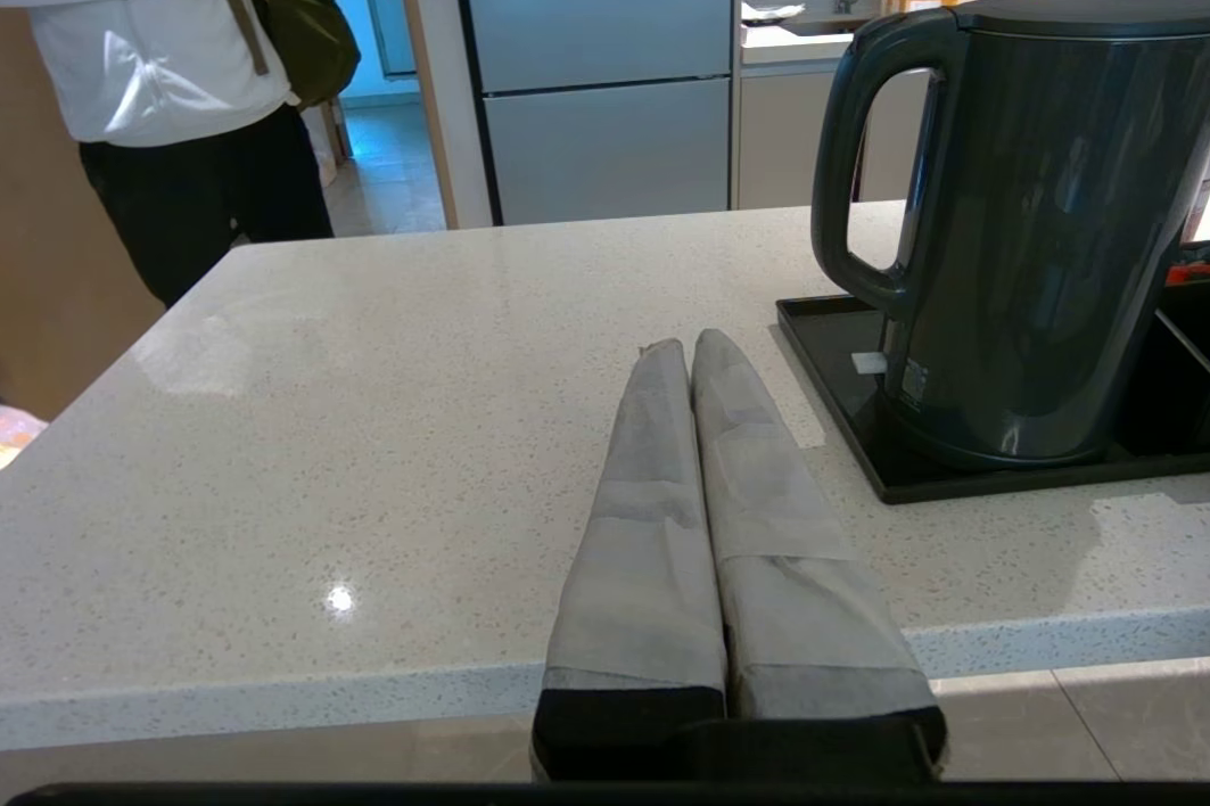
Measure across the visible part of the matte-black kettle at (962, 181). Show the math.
True span ~ 18.8 cm
Endpoints: (823, 130), (1172, 258)
Span in the image = sqrt((1172 - 823)**2 + (258 - 130)**2) = 372 px
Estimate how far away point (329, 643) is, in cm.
36.6
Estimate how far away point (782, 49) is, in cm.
198.9
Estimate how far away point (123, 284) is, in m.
2.26
